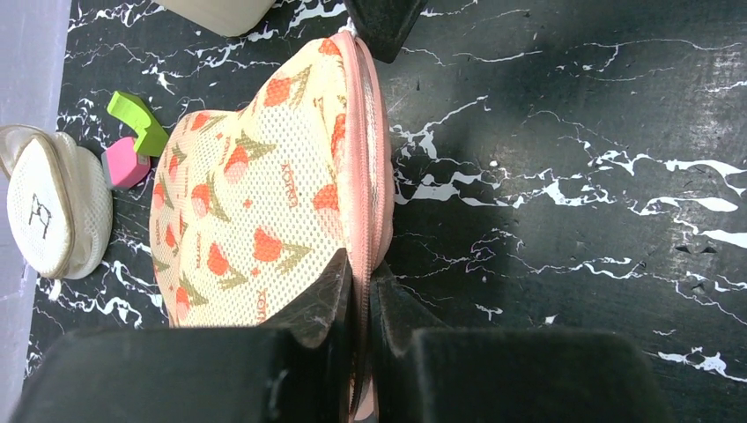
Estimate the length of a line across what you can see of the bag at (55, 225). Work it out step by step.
Actual size ≈ 15.8 cm
Edges: (55, 133), (55, 278)
Size in the image = 278 - 133 = 145 px
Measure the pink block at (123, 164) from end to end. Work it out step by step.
Actual size ≈ 4.6 cm
Edges: (110, 147), (136, 182)
Size in the image = √((136 - 110)² + (182 - 147)²) = 44 px
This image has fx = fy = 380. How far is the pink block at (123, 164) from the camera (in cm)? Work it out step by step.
Depth = focal length · actual size / size in the image = 380 · 4.6 / 44 = 39.7 cm
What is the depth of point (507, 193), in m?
0.232
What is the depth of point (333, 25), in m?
0.295
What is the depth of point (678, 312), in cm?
19.2
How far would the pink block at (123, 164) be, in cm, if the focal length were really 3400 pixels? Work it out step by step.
Depth = focal length · actual size / size in the image = 3400 · 4.6 / 44 = 355.5 cm
